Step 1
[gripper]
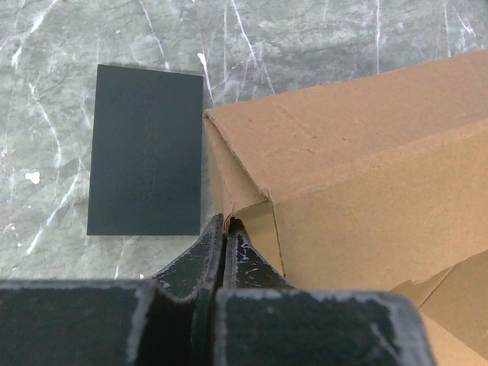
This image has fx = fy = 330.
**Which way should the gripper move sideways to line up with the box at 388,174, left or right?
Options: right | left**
right

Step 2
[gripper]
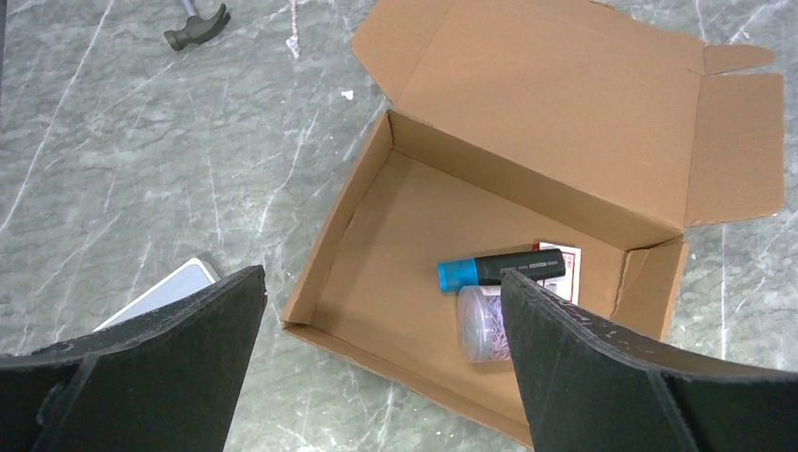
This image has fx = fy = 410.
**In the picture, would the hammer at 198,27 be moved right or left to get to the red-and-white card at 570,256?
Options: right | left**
right

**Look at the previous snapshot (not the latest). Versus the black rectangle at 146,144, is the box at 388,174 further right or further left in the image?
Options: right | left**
right

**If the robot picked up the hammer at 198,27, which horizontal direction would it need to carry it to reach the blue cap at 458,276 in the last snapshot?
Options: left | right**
right

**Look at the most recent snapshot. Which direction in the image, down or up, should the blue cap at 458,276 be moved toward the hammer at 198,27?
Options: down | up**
up

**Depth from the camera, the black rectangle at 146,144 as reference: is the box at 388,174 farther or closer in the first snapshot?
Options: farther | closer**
closer

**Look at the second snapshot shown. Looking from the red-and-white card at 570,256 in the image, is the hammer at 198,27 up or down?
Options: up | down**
up

